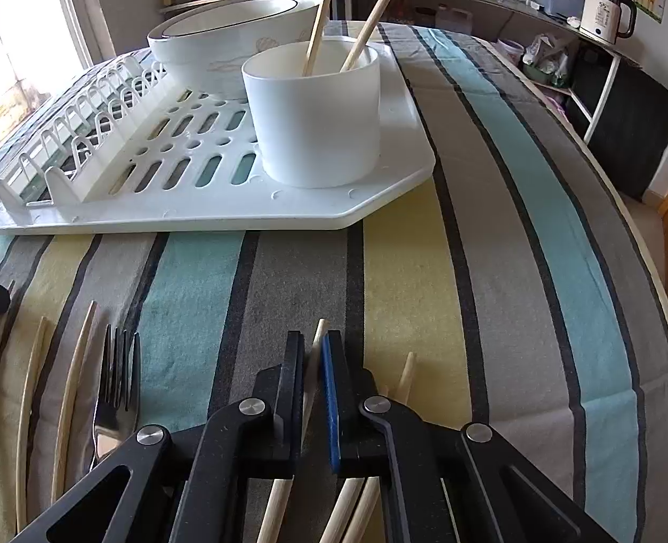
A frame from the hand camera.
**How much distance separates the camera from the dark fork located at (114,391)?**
about 11.2 cm

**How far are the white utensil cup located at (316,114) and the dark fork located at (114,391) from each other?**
about 14.9 cm

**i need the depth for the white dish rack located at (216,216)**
about 14.7 cm

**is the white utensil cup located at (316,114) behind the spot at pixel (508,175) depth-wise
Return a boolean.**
false

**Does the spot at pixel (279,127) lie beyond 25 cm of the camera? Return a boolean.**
false

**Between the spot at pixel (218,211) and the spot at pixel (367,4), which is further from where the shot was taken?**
the spot at pixel (367,4)

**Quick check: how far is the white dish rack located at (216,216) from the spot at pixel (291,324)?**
about 6.2 cm

